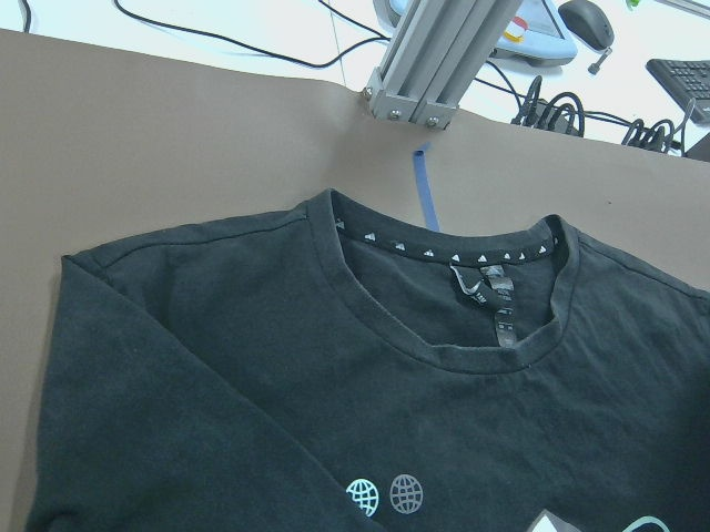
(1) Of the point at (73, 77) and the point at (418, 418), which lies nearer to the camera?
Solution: point at (418, 418)
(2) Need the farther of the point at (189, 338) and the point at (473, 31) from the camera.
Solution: point at (473, 31)
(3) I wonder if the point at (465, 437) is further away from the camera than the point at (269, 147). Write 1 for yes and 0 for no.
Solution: 0
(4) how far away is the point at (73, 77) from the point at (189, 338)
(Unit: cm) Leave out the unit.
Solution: 19.1
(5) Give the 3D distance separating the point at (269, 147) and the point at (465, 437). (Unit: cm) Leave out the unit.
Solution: 21.7
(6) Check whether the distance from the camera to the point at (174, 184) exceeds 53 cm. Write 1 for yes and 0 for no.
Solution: 0
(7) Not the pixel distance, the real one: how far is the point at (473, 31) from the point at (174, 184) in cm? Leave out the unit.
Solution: 21.5
